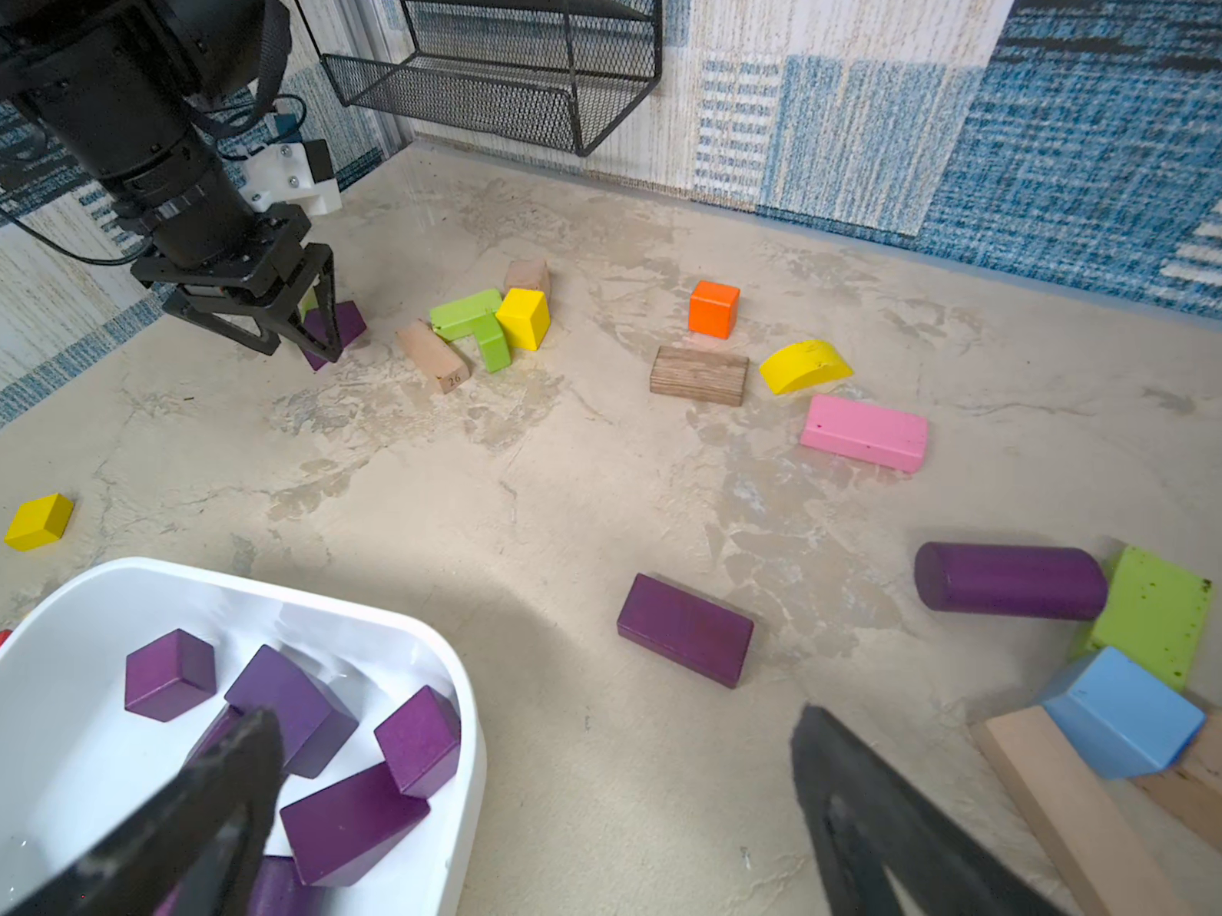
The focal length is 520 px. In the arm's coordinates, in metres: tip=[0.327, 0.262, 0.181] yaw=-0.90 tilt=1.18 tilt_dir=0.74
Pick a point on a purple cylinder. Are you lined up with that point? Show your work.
Purple cylinder: at (1010, 580)
Going straight down, the gripper lands at: (606, 853)
Gap right in the image: about 0.186 m
Gap up in the image: about 0.088 m
Image right, in the arm's axes = (cos(yaw), sin(yaw)) = (cos(-0.90), sin(-0.90)) = (0.622, -0.783)
Image up, in the arm's axes = (-sin(yaw), cos(yaw)) = (0.783, 0.622)
Move = gap right * image right + gap up * image up = 0.186 * (0.622, -0.783) + 0.088 * (0.783, 0.622) = (0.185, -0.091) m
Goal = tip + move = (0.327, 0.262) + (0.185, -0.091) = (0.512, 0.171) m
Length of the move = sqrt(0.185^2 + (-0.091)^2) = 0.206 m
Lined up (within 0.02 m)? 0.206 >= 0.02, so no
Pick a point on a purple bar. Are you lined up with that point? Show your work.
Purple bar: at (683, 629)
Going straight down, the gripper lands at: (606, 853)
Gap right in the image: about 0.045 m
Gap up in the image: about 0.081 m
Image right, in the arm's axes = (cos(yaw), sin(yaw)) = (cos(-0.90), sin(-0.90)) = (0.622, -0.783)
Image up, in the arm's axes = (-sin(yaw), cos(yaw)) = (0.783, 0.622)
Move = gap right * image right + gap up * image up = 0.045 * (0.622, -0.783) + 0.081 * (0.783, 0.622) = (0.091, 0.015) m
Goal = tip + move = (0.327, 0.262) + (0.091, 0.015) = (0.418, 0.277) m
Length of the move = sqrt(0.091^2 + 0.015^2) = 0.092 m
Lined up (within 0.02 m)? 0.092 >= 0.02, so no
